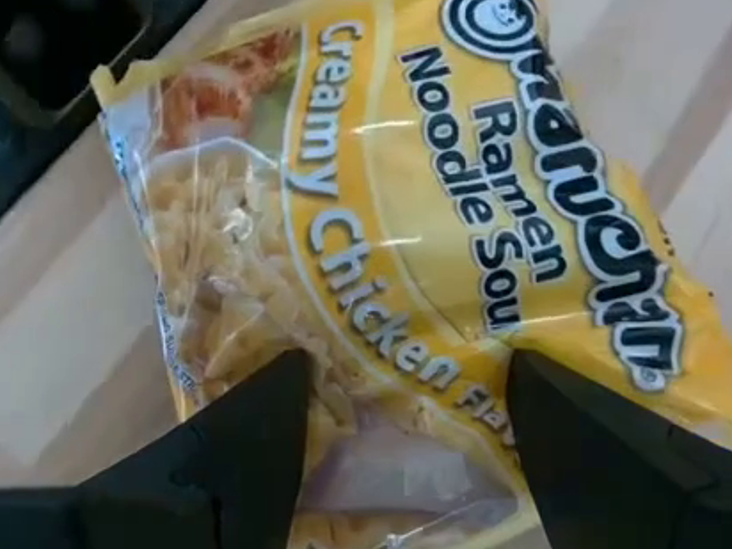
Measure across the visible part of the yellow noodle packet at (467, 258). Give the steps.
True size ≈ 8.8 cm
Edge pixels: (169, 371), (641, 193)
Size in the image = √((641 − 169)² + (371 − 193)²) = 504 px
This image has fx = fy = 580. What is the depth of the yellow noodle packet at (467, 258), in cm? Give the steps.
Distance = focal length × true size ÷ size in the image = 580 × 8.8 ÷ 504 = 10.1 cm
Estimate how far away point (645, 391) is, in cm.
8.8
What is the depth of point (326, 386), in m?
0.097
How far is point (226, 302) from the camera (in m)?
0.098
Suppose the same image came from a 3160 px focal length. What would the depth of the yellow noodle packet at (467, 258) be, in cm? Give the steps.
Distance = focal length × true size ÷ size in the image = 3160 × 8.8 ÷ 504 = 55.2 cm
